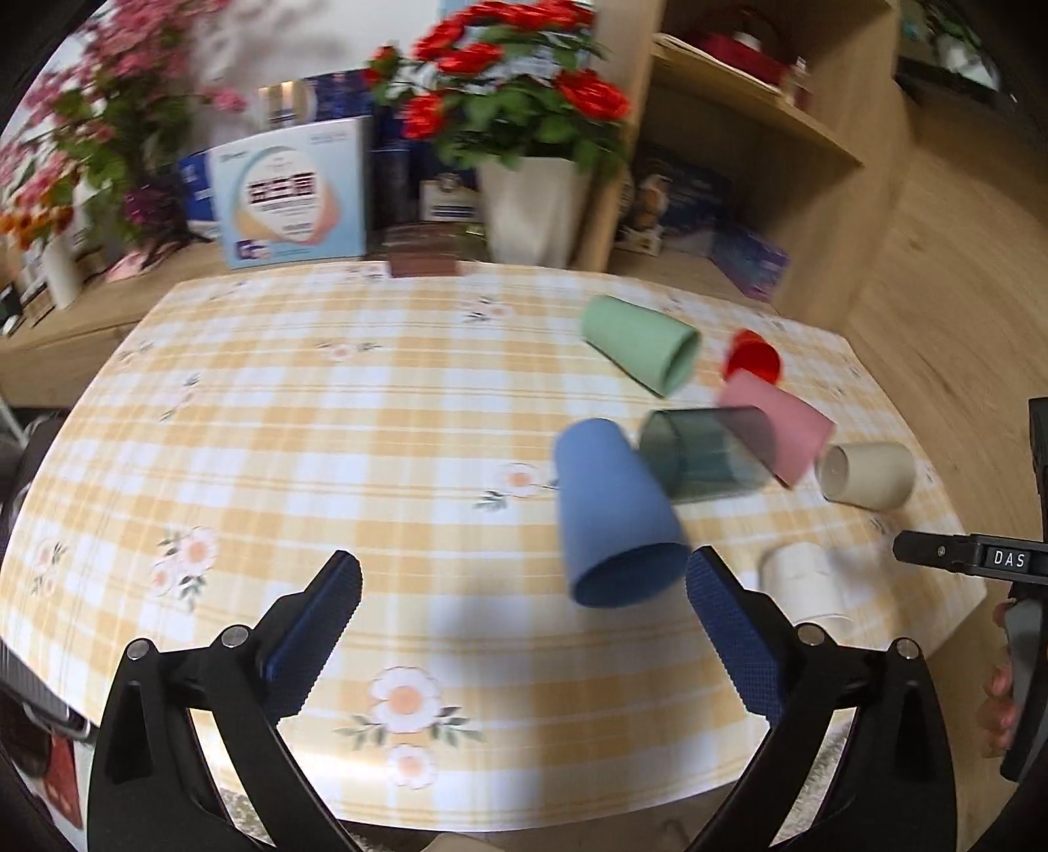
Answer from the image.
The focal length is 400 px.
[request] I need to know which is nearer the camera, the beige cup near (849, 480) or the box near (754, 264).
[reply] beige cup
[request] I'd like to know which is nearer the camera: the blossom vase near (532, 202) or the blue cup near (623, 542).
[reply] blue cup
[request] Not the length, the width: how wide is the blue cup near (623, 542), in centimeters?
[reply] 6.1
